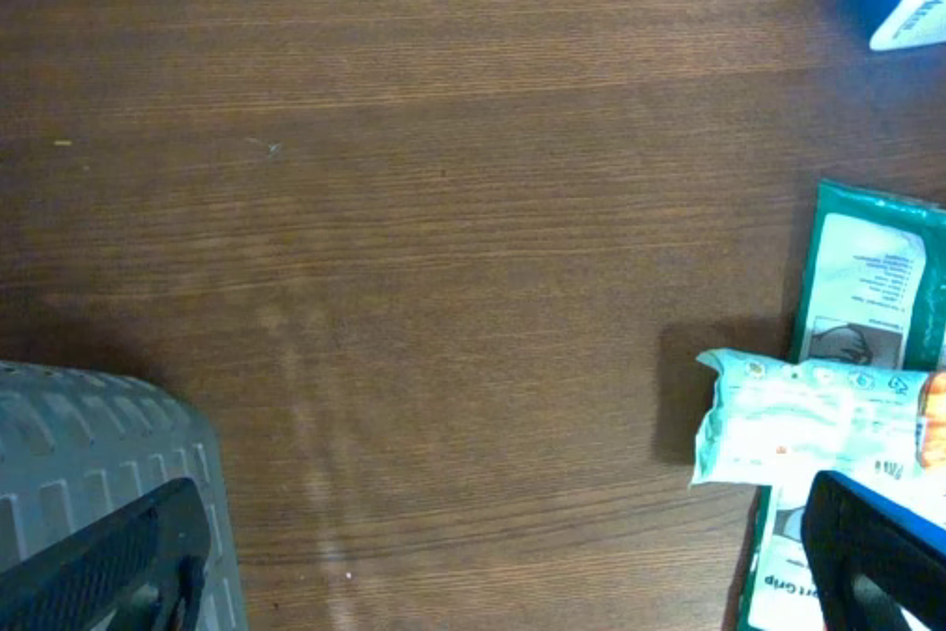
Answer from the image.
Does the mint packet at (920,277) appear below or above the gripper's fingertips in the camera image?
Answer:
above
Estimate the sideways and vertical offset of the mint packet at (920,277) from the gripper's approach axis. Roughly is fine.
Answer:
right: 10 inches, down: 3 inches
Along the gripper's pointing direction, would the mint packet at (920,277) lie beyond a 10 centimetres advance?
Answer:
yes
